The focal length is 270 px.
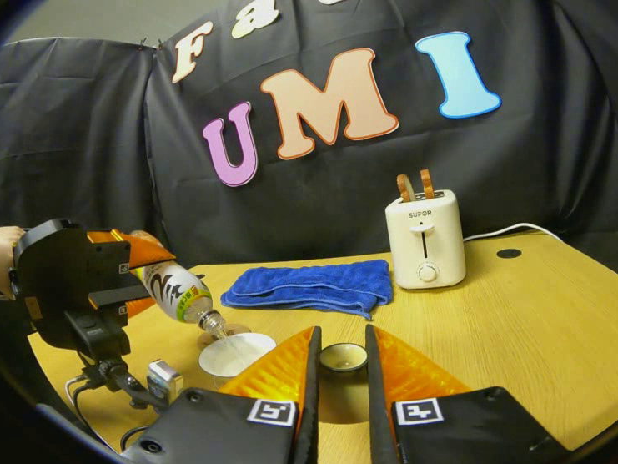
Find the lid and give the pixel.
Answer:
(343,357)

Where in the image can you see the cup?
(236, 352)

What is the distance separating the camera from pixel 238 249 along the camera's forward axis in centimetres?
111.8

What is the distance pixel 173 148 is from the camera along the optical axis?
124.5 cm

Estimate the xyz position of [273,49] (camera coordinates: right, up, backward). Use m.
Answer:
(-0.179, 0.829, -0.840)

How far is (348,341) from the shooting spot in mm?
339

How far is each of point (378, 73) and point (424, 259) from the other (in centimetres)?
65.2

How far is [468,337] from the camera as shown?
0.260 metres

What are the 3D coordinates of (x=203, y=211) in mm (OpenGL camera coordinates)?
(-502, 101, -1186)

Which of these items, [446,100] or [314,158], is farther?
[314,158]

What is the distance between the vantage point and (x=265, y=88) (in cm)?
85.3

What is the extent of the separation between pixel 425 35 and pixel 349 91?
335 millimetres

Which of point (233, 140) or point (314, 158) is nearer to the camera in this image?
point (314, 158)

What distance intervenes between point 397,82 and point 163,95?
4.654 feet

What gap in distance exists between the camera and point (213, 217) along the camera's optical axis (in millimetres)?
1159

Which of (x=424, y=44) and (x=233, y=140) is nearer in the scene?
(x=424, y=44)

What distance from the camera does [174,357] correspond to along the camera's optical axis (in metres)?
0.351

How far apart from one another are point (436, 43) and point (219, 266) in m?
1.137

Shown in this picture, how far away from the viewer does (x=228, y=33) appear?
97.4 cm
